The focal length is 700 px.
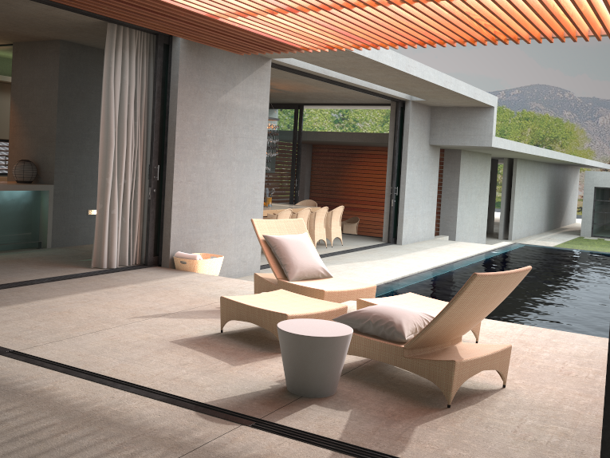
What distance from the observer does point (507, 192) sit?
26.4 metres

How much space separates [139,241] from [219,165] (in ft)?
5.14

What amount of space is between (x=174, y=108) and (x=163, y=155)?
62 centimetres

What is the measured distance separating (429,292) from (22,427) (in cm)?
736

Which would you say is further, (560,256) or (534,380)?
(560,256)

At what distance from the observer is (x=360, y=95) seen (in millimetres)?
15273

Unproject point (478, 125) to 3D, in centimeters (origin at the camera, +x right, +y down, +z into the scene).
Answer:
(405, -242, 1659)

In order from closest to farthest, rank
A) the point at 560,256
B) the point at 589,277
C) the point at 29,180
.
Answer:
the point at 29,180
the point at 589,277
the point at 560,256

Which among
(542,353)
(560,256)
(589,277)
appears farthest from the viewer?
(560,256)

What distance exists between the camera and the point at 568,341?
6.27 m

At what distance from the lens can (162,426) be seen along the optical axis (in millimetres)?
3644

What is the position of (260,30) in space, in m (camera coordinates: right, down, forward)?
(-0.47, -2.08, 7.30)

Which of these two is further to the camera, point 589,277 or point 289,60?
point 589,277

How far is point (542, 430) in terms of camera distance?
4.06 m

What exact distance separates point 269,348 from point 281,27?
3387 mm

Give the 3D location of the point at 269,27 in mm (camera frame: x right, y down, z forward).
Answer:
(-357, -2055, 7082)

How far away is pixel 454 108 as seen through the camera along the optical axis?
16.8m

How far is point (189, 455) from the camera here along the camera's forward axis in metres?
3.32

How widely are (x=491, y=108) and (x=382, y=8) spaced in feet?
35.9

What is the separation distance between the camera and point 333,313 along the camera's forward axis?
5605 millimetres

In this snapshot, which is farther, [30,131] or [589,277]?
[589,277]

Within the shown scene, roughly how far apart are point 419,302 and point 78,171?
6064 mm

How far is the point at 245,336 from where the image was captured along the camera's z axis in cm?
569
